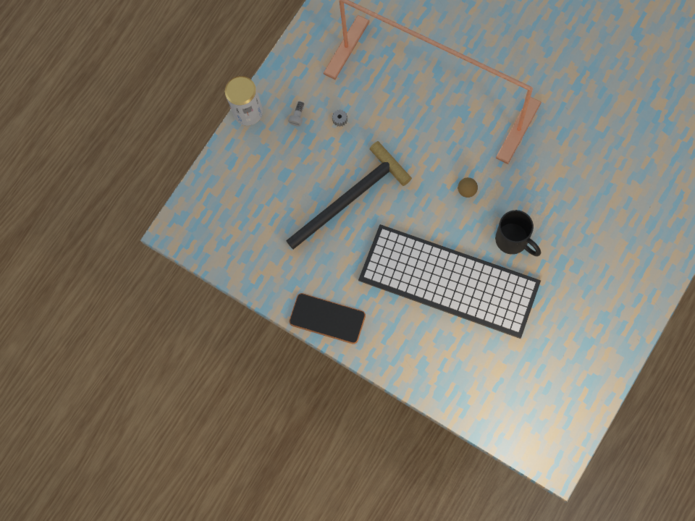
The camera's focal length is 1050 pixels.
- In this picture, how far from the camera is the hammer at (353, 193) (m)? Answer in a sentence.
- As far as I can tell, the hammer at (353, 193) is 2.24 m from the camera.
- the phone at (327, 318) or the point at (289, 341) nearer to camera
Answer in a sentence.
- Of the phone at (327, 318) and the point at (289, 341), the one in front from the camera's view is the phone at (327, 318).
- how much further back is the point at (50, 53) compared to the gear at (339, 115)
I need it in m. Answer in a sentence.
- Along the optical axis, the point at (50, 53) lies beyond the gear at (339, 115) by 0.99 m.
